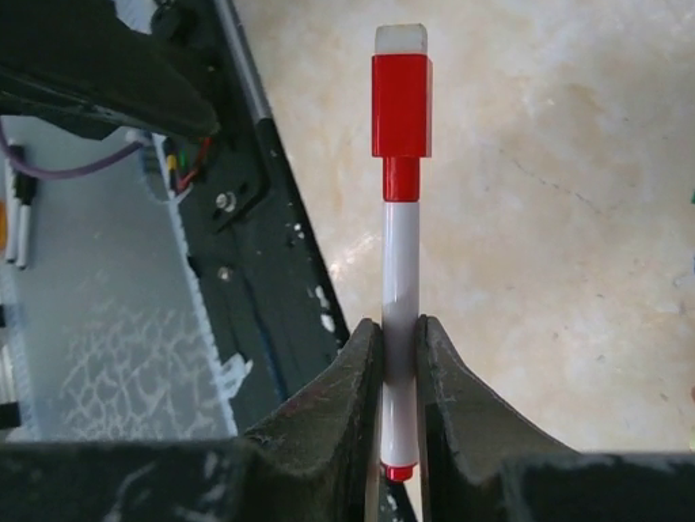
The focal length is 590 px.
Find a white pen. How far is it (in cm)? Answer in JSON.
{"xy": [399, 63], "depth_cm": 13.2}
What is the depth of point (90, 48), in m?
0.141
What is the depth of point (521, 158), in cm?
27.3
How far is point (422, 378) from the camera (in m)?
0.112
